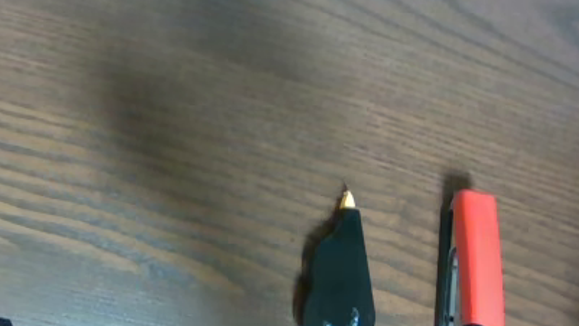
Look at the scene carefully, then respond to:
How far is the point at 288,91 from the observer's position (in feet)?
1.042

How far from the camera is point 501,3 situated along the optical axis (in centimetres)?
38.1

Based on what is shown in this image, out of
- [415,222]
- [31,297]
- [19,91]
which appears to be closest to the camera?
[31,297]

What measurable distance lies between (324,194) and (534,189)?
159 millimetres

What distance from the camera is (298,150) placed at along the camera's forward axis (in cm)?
31.2

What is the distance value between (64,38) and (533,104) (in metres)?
0.334

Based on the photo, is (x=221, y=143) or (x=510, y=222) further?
(x=510, y=222)

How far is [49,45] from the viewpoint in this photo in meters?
0.279

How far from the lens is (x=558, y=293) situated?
345 millimetres

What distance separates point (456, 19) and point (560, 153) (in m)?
0.125

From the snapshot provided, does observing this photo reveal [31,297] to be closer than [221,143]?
Yes

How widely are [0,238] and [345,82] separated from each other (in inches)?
9.45

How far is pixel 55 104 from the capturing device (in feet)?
0.897

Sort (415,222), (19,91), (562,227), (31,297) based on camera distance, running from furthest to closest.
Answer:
1. (562,227)
2. (415,222)
3. (19,91)
4. (31,297)

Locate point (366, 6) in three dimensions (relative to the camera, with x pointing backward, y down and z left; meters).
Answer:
(-0.348, -0.112, -0.053)

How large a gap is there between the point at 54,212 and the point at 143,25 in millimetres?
132

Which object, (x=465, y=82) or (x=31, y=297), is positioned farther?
(x=465, y=82)

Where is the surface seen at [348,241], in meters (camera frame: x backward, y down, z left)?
(-0.293, 0.049, -0.035)

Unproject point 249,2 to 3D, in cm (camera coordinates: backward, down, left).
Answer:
(-32.3, -11.0, 2.9)

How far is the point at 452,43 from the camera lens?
1.185ft

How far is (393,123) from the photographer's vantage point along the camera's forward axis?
335 millimetres

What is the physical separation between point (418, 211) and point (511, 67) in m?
0.137

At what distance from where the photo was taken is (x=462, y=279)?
29.6 cm
